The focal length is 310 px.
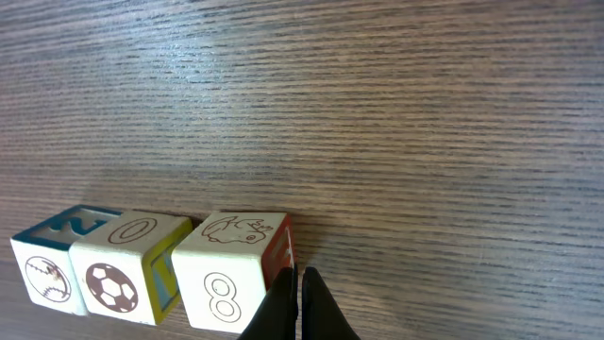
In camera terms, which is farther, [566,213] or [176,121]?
[176,121]

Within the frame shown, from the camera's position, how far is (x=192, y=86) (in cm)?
10.5

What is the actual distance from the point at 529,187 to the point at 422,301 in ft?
0.17

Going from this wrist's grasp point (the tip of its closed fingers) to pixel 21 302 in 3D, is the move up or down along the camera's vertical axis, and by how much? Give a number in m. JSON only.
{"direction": "down", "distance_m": 0.043}

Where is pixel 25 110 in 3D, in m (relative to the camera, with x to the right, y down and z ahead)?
(-0.115, -0.025, 0.128)

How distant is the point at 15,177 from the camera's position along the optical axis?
14.3cm

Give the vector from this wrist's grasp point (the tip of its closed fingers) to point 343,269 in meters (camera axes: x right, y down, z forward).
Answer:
(0.017, 0.003, 0.020)

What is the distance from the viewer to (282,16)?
0.09 metres

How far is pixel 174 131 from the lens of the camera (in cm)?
11.3

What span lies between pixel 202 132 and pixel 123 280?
5.7 centimetres

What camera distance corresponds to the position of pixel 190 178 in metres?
0.12

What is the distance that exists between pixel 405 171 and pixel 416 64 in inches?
1.26

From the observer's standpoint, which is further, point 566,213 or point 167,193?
point 167,193

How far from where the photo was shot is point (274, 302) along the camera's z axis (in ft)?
0.23

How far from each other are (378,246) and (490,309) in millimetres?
44

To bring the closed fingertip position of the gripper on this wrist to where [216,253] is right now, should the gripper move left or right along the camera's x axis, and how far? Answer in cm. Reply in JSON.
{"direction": "left", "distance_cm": 2.5}

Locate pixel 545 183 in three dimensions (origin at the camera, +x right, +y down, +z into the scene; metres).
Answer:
(0.072, 0.004, 0.088)

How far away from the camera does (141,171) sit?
123mm

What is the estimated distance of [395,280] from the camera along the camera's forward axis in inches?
4.36

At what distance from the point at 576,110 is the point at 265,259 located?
95mm

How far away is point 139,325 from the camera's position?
6.20 inches

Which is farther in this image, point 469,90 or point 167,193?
point 167,193

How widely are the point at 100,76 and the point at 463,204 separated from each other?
13.5cm

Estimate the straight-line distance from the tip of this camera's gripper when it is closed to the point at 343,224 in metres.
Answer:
0.03

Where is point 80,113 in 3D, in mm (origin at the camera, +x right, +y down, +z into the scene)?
(-87, -22, 121)
